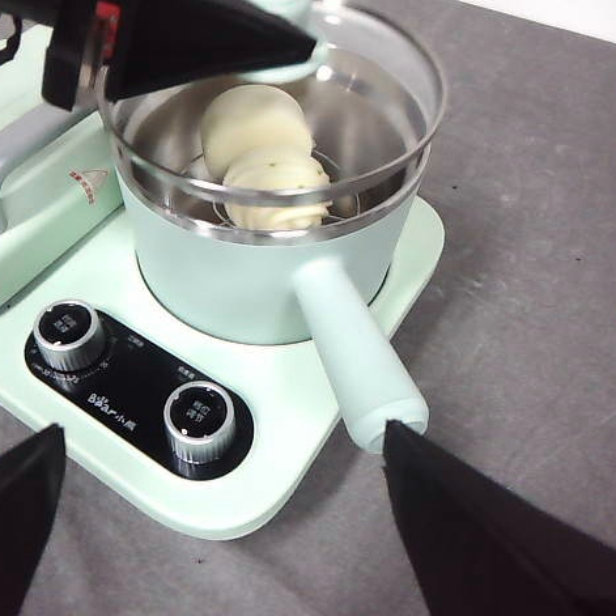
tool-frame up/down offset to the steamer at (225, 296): 29 mm down
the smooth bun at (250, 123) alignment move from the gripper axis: 15 mm right / 46 mm up
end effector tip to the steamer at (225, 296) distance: 165 mm
